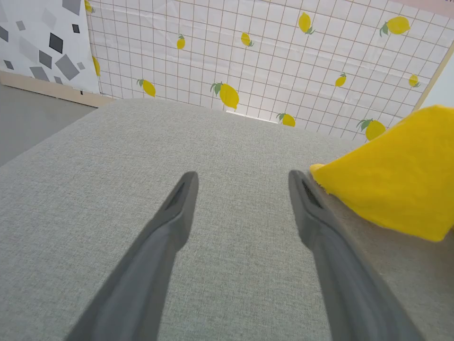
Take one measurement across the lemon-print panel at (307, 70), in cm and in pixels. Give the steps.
Actual span ≈ 124.3 cm
Edges: (100, 70), (439, 70)
Span in the image = 439 - 100 = 339 px
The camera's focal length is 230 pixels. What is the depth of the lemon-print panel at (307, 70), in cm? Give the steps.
Depth = focal length × actual span / span in the image = 230 × 124.3 / 339 = 84.3 cm
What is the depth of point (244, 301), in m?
0.169
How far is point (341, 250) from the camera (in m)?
0.072
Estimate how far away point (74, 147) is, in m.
0.295
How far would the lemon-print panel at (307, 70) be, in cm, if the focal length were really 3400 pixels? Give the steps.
Depth = focal length × actual span / span in the image = 3400 × 124.3 / 339 = 1246.7 cm
